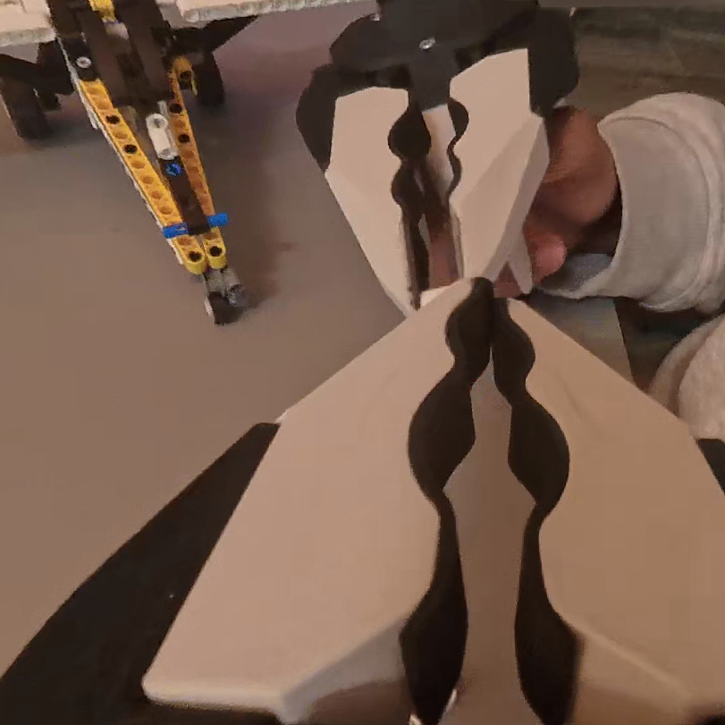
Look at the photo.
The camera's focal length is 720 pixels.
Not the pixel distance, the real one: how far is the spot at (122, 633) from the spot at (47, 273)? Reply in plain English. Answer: The spot at (122, 633) and the spot at (47, 273) are 30.3 centimeters apart.
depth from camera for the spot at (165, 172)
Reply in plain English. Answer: In camera coordinates, the spot at (165, 172) has a depth of 29.9 centimeters.
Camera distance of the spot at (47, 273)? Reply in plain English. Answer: The spot at (47, 273) appears at a camera distance of 35.0 centimeters.
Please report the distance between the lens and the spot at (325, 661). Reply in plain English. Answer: The estimated depth of the spot at (325, 661) from the camera is 6.9 centimeters.
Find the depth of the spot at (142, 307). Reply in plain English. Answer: From the viewpoint of this photo, the spot at (142, 307) is 33.5 centimeters away.
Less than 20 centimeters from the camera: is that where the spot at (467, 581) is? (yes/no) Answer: no
